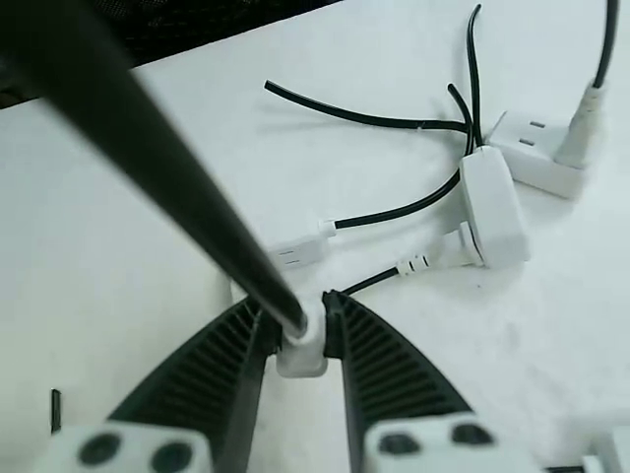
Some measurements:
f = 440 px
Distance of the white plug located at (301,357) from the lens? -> about 123 mm
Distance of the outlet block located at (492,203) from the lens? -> about 193 mm
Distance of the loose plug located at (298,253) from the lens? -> about 222 mm
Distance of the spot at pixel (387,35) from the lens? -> about 301 mm
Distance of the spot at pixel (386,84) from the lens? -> about 280 mm
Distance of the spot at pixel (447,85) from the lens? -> about 269 mm
